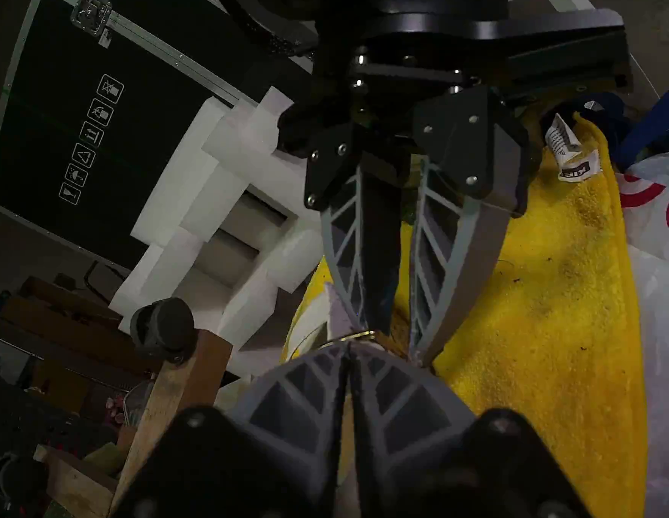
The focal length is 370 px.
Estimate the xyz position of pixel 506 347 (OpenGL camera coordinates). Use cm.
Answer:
(8.0, -4.2, -16.5)

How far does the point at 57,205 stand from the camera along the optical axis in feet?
4.03

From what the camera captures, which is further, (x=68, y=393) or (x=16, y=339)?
(x=16, y=339)

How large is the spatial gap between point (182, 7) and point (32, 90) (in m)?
0.54

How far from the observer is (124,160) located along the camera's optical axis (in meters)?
1.14

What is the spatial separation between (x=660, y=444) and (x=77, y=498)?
0.40m

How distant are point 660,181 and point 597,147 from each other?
0.05 m

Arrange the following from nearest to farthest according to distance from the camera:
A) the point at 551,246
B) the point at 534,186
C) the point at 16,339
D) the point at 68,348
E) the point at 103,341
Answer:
1. the point at 551,246
2. the point at 534,186
3. the point at 16,339
4. the point at 68,348
5. the point at 103,341

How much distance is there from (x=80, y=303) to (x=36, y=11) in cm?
232.1

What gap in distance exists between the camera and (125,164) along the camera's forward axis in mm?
1152

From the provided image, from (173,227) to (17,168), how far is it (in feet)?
2.04

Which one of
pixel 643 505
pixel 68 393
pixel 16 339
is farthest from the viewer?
pixel 16 339

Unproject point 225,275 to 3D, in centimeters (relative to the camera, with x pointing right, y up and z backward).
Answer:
(-38.2, -5.7, -129.3)

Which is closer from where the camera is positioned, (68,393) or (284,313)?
(284,313)

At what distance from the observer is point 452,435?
7.6 cm

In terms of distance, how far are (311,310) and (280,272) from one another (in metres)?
0.78

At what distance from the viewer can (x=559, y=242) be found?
185mm

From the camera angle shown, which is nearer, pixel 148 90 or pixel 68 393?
pixel 148 90

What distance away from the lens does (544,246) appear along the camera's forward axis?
0.19m

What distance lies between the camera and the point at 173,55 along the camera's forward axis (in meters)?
0.97

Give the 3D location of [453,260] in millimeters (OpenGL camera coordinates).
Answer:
(38, 0, -115)

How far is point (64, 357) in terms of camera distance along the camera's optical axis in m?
2.23

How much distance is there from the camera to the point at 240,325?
1.11 metres
